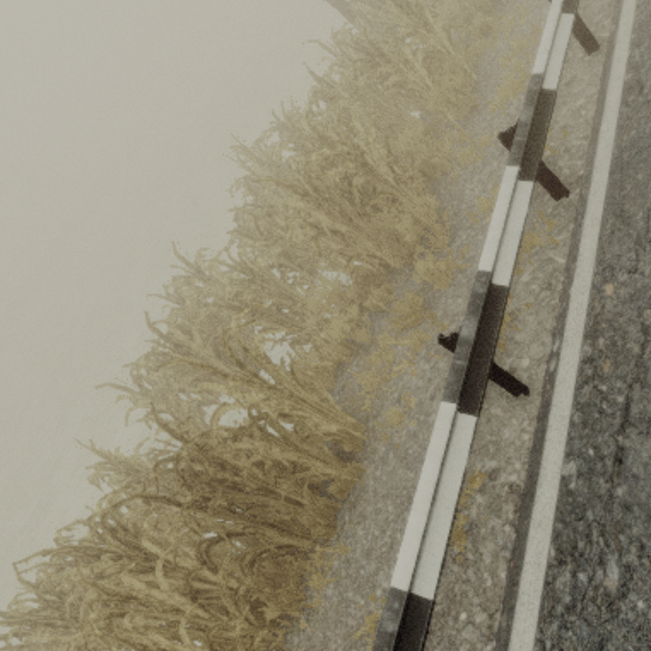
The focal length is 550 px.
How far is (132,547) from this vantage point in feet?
17.0

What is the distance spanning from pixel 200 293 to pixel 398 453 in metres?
4.57

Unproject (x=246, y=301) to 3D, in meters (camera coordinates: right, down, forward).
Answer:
(-1.01, -0.35, 7.46)

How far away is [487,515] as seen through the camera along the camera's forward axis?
3818 millimetres

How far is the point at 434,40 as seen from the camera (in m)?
6.90

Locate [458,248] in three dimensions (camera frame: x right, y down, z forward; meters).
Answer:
(1.43, -0.82, 5.64)

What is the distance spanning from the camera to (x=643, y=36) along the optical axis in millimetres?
4616

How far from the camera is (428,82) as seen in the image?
6.89 m

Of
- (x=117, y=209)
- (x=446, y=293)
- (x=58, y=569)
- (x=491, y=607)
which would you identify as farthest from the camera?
(x=117, y=209)

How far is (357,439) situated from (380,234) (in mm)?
2190

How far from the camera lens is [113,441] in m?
13.7

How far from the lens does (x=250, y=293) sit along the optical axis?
7.49 metres

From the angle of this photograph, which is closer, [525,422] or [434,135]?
[525,422]

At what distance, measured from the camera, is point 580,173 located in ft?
15.1

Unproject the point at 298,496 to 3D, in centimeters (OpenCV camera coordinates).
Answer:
(-21, 151, 513)

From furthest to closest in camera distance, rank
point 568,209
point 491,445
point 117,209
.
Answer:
point 117,209
point 568,209
point 491,445

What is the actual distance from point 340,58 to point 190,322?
17.1ft

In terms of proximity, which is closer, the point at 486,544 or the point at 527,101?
the point at 486,544

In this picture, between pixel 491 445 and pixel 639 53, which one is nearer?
pixel 491 445

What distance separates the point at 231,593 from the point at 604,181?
185 inches

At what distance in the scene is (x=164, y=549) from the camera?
4.99 m
